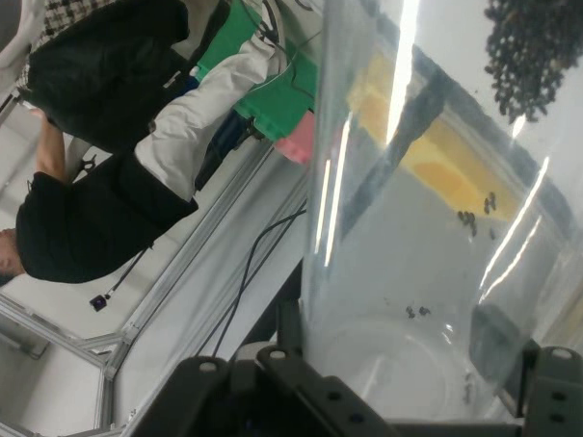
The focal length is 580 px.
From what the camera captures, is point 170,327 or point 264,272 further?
point 170,327

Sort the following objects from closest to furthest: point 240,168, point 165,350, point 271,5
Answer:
point 271,5 → point 165,350 → point 240,168

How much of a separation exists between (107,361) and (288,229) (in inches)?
63.25

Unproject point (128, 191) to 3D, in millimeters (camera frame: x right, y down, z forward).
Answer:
(-581, -98, 2085)

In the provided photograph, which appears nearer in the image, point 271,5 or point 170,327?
point 271,5

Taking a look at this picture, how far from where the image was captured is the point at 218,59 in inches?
88.47

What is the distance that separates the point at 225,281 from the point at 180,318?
0.423 meters

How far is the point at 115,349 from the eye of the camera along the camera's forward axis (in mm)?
3498

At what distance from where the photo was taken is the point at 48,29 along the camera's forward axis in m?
1.092

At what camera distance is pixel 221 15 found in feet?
4.232

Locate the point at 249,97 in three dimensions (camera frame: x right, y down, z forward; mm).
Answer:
(-165, -472, 2275)

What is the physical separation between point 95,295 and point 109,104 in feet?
9.303

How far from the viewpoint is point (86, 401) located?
3.199m

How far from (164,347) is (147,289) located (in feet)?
3.469

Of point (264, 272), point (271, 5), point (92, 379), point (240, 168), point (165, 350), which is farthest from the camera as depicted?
point (240, 168)

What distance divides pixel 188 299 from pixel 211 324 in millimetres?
617

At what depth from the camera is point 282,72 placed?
2.225 metres

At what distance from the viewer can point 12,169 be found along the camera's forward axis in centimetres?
368.3

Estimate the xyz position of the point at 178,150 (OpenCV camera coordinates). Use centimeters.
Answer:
(-41.5, -25.1, 214.9)

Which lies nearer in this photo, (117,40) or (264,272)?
(117,40)

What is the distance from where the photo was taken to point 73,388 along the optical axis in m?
3.479

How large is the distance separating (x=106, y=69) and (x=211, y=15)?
26.4cm

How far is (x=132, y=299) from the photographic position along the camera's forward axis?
12.626 ft
